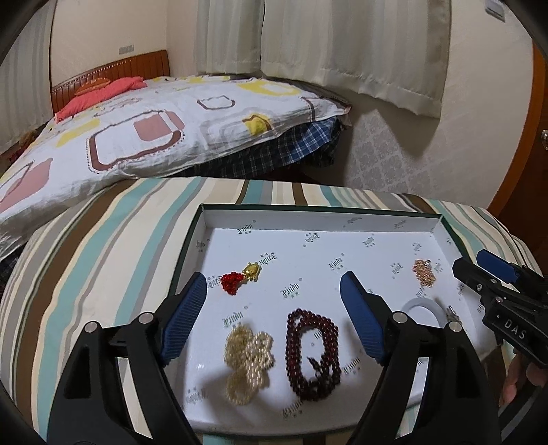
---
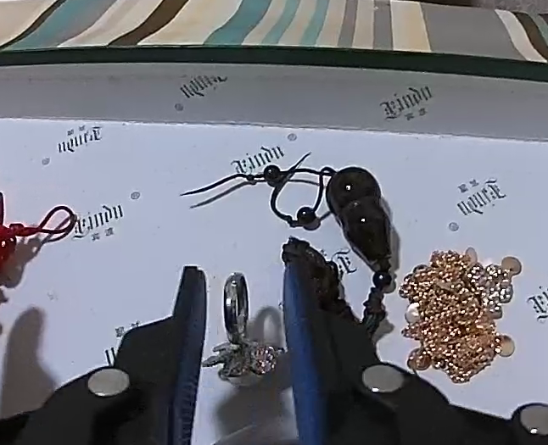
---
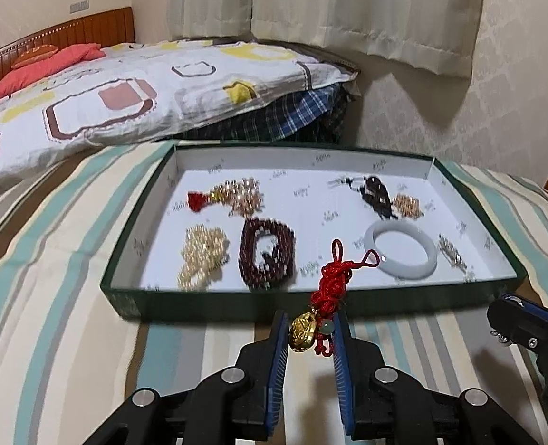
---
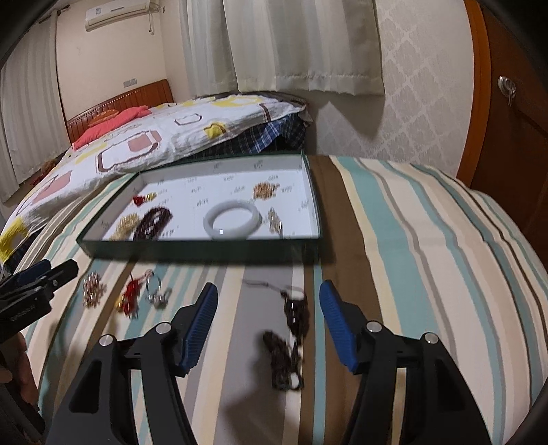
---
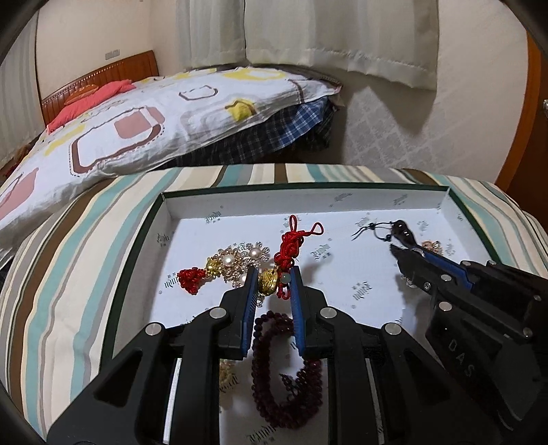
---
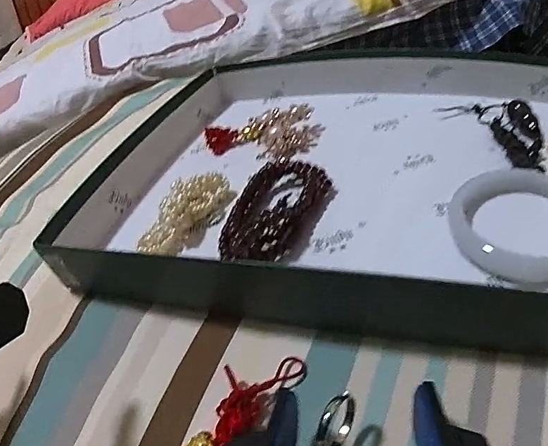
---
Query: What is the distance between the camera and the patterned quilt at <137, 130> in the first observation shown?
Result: Roughly 42.4 cm
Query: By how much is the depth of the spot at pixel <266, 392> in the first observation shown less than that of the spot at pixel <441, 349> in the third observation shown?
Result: 5.0 cm
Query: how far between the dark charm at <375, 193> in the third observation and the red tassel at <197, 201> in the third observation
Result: Roughly 19.2 cm
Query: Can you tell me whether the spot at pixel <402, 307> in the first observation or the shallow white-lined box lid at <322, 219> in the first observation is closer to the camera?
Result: The spot at pixel <402, 307> in the first observation
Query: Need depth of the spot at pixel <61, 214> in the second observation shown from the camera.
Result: Roughly 17.4 cm
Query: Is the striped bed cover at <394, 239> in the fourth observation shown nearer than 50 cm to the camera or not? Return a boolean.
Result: True
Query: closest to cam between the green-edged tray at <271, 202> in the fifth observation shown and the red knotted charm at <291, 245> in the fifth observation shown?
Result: The red knotted charm
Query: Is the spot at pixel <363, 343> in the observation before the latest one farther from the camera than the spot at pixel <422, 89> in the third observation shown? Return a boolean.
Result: False
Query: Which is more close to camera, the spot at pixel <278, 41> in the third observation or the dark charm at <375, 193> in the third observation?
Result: The dark charm at <375, 193> in the third observation
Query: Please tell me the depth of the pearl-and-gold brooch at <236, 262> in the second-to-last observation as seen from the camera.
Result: Roughly 15.4 cm
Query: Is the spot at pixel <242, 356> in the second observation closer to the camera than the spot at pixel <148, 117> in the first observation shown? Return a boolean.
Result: True
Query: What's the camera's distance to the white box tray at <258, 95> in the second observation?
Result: Roughly 18.1 cm
